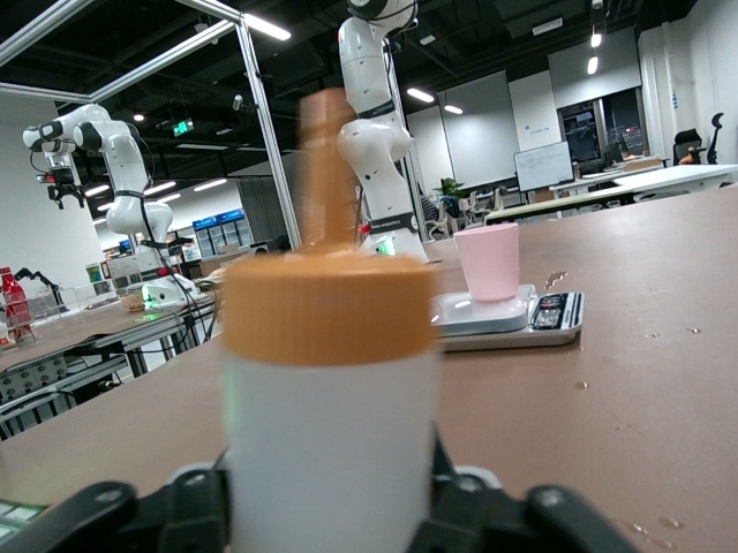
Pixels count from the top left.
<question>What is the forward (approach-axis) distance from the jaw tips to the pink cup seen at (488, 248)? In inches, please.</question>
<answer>13.7 inches.</answer>
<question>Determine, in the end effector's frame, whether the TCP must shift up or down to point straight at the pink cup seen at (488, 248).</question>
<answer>Up.</answer>
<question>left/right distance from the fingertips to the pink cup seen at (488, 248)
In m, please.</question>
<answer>Right: 0.145 metres.</answer>
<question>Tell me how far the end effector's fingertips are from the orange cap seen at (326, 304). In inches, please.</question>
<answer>3.7 inches.</answer>
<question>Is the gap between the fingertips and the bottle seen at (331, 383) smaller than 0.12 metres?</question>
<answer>Yes.</answer>
